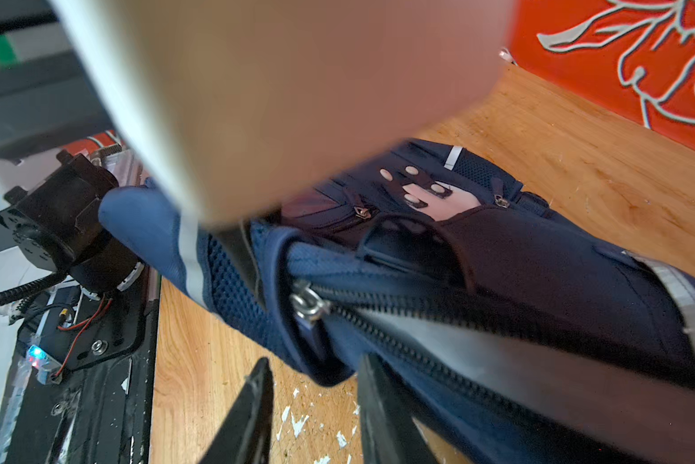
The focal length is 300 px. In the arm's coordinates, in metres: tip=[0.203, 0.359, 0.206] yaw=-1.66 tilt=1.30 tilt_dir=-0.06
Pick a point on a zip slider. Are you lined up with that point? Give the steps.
Zip slider: at (309, 304)
Going straight down, the gripper lands at: (315, 378)
Gap right in the image ≈ 0.001 m
Gap up in the image ≈ 0.012 m
Image right, in the arm's axes = (cos(yaw), sin(yaw)) = (cos(-1.66), sin(-1.66)) = (-0.089, -0.996)
Image up, in the arm's axes = (-sin(yaw), cos(yaw)) = (0.996, -0.089)
Move = gap right × image right + gap up × image up = 0.001 × (-0.089, -0.996) + 0.012 × (0.996, -0.089) = (0.012, -0.002) m
Target = tip + move = (0.203, 0.359) + (0.012, -0.002) = (0.215, 0.357) m
Length of the move = √(0.012² + (-0.002)²) = 0.012 m
Lined up (within 0.02 m)? 0.012 < 0.02, so yes
